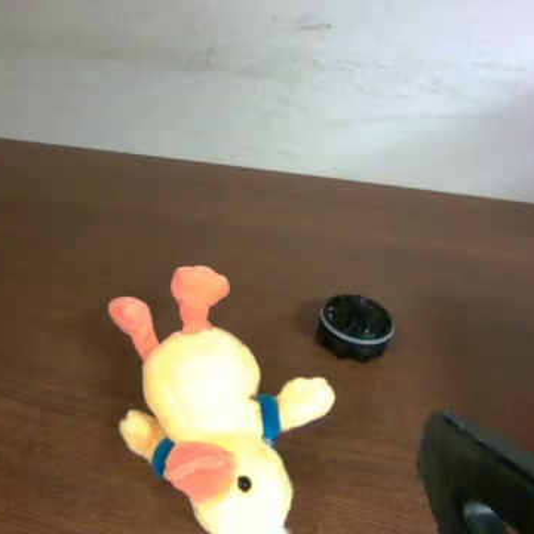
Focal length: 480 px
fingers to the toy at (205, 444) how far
It measures 14.3cm.
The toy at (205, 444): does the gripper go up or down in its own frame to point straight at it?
Move down.
